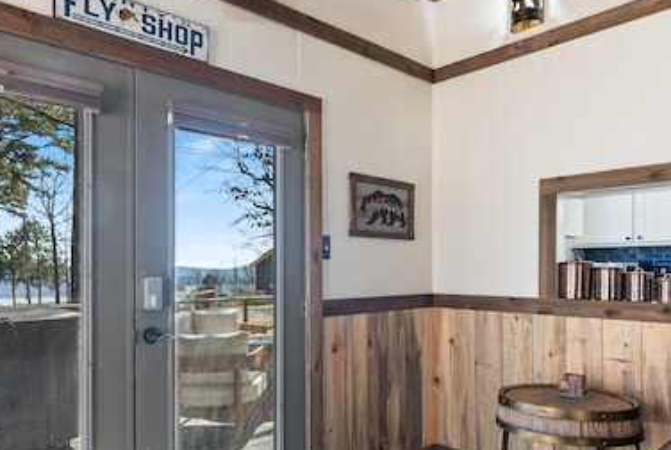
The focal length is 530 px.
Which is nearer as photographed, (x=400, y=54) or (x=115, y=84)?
(x=115, y=84)

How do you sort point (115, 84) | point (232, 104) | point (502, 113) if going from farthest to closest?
point (502, 113) > point (232, 104) > point (115, 84)

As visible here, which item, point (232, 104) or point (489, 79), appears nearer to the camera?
point (232, 104)

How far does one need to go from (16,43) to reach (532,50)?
9.18 ft

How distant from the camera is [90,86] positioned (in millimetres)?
2125

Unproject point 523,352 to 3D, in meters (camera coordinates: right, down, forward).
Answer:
(1.14, 0.79, 3.29)

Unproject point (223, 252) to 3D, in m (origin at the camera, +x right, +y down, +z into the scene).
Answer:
(-0.55, 0.14, 2.59)

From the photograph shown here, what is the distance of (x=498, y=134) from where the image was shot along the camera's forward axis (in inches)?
140

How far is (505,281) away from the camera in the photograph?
11.2ft

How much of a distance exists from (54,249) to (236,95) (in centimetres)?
116

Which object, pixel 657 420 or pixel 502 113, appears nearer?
pixel 657 420

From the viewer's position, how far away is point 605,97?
10.2ft

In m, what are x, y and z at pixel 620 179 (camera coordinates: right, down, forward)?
(1.53, -0.23, 3.02)

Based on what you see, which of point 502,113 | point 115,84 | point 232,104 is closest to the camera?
point 115,84

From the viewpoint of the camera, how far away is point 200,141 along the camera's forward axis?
8.34ft

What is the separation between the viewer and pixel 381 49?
138 inches

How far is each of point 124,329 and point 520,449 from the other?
2.49 m

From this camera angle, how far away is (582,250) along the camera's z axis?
4.89m

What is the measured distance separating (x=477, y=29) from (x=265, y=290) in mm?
2272

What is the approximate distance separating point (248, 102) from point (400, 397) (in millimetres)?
2058

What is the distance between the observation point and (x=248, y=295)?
268 centimetres

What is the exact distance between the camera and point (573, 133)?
3230 millimetres

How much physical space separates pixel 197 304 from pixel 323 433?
43.2 inches
